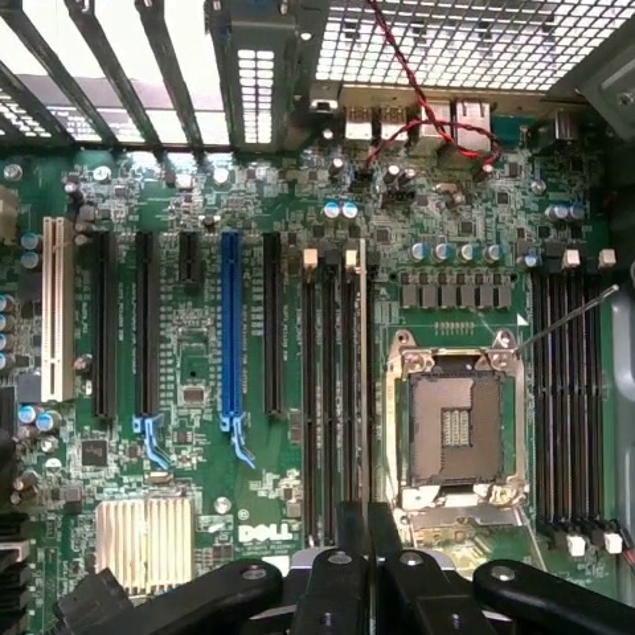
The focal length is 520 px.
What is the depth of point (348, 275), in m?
0.263
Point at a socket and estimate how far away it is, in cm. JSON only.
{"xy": [454, 423], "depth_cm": 27.4}
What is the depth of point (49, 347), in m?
0.239
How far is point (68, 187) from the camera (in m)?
0.246
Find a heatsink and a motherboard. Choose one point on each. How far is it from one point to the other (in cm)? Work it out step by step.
Heatsink: pixel (144, 540), depth ≈ 24.9 cm
Motherboard: pixel (207, 437), depth ≈ 26.0 cm
Gap in the image plane ≈ 5.5 cm
Depth gap = 26.0 - 24.9 = 1.1 cm
Distance = √(gap in the image plane² + depth gap²) = √(5.5² + 1.1²) = 5.6 cm
